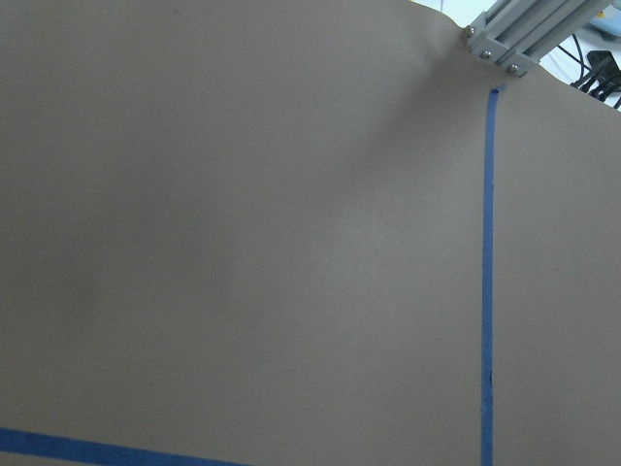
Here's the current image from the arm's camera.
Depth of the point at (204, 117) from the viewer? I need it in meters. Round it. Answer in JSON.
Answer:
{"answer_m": 0.30}
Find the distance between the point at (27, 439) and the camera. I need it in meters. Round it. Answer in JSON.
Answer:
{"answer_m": 0.22}
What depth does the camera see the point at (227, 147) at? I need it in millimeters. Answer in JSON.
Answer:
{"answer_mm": 304}
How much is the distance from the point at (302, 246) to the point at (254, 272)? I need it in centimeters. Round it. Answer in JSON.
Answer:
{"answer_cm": 4}
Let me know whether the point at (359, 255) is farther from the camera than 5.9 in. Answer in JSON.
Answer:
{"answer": true}
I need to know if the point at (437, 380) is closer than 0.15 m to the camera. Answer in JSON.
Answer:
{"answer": false}
